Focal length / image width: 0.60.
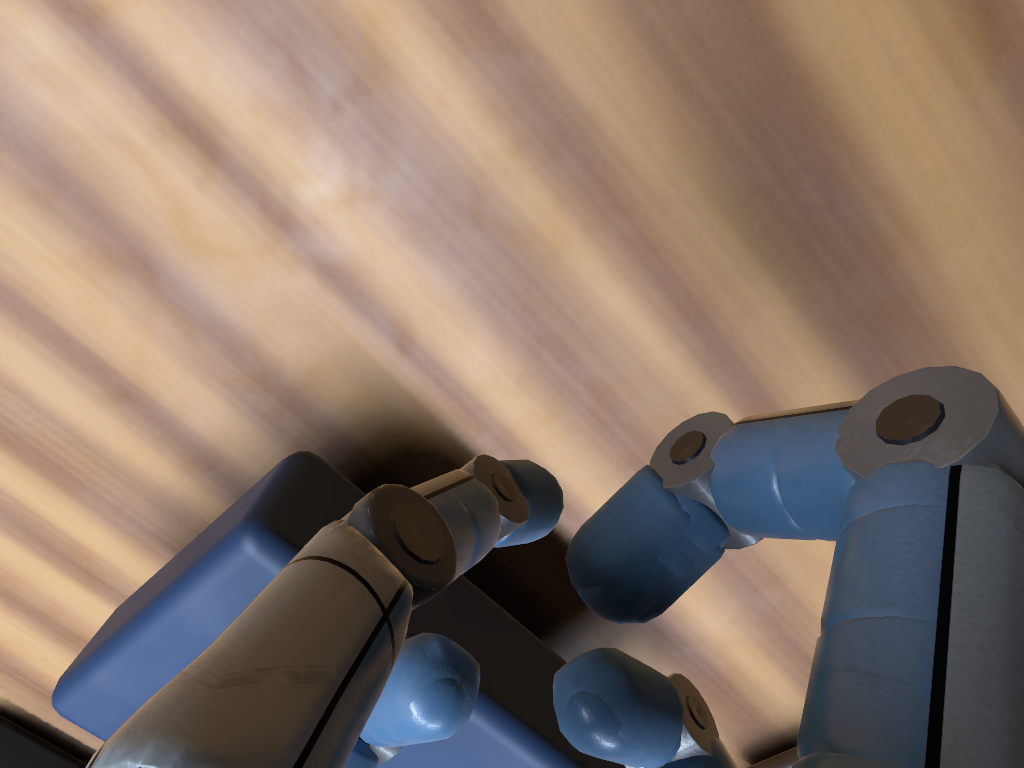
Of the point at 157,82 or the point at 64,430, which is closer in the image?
the point at 157,82

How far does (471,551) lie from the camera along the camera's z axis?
0.291 feet

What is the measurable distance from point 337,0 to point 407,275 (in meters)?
0.083

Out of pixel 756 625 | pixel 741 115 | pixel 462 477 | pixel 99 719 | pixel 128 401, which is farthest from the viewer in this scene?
pixel 756 625

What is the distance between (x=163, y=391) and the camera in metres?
0.244

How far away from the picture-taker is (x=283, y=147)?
0.199m

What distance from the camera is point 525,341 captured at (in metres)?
0.224

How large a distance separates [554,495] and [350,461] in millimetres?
156

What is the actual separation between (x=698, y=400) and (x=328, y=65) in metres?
0.166

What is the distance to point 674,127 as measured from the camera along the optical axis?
189 millimetres

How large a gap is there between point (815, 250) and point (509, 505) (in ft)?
0.507

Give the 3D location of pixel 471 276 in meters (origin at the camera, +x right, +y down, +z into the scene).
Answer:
(-0.014, -0.037, 0.215)

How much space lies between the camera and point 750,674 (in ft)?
0.962

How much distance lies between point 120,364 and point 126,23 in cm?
11.9

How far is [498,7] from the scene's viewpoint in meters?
0.178

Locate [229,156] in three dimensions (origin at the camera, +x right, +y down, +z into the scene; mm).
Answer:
(-91, -73, 202)

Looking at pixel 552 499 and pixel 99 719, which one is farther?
pixel 99 719

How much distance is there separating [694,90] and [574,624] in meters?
0.223

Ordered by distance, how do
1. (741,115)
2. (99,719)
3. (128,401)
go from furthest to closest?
1. (128,401)
2. (99,719)
3. (741,115)

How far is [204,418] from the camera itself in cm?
24.9

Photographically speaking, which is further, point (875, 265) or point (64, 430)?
point (64, 430)

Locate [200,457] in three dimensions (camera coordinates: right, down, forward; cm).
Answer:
(-12.9, 3.0, 25.8)

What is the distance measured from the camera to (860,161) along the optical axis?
0.622ft
